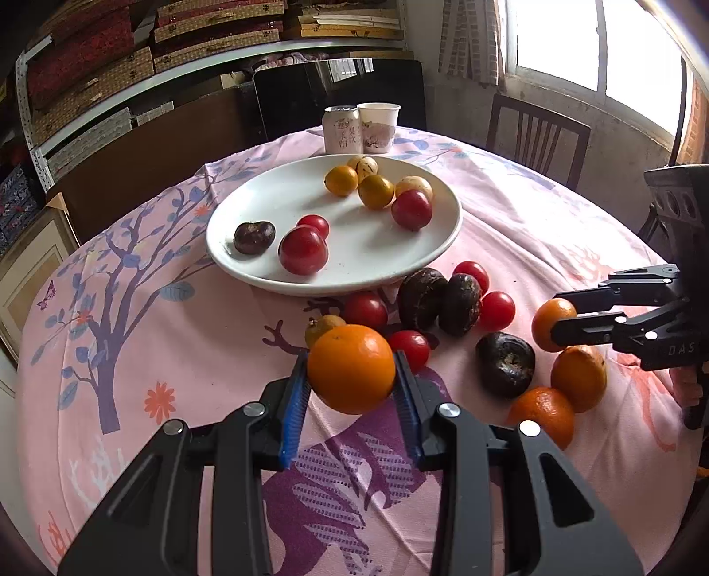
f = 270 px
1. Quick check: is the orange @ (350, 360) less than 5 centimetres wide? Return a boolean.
True
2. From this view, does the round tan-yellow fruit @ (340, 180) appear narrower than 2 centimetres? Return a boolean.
False
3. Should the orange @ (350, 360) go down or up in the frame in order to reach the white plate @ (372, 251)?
Up.
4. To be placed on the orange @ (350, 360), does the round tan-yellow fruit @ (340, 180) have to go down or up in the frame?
Down.
